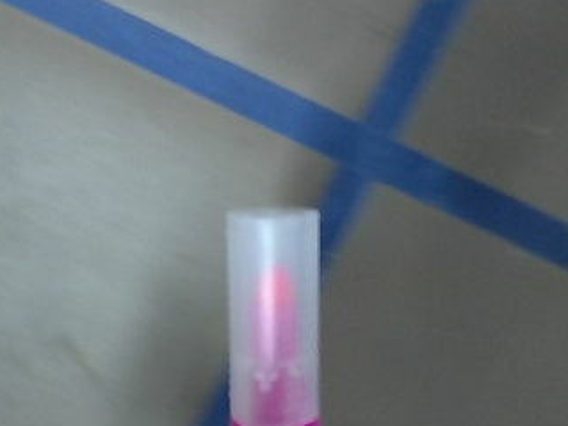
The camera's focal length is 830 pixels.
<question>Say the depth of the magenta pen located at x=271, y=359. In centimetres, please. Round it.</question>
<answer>about 14 centimetres</answer>
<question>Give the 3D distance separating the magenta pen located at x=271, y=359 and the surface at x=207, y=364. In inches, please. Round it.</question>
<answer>about 3 inches</answer>
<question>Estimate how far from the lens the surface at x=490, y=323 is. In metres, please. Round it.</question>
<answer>about 0.21 metres</answer>
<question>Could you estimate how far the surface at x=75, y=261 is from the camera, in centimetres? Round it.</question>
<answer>about 20 centimetres</answer>
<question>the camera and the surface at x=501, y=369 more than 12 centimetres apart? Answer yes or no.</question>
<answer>yes</answer>
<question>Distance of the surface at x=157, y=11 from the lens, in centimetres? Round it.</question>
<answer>about 19 centimetres</answer>
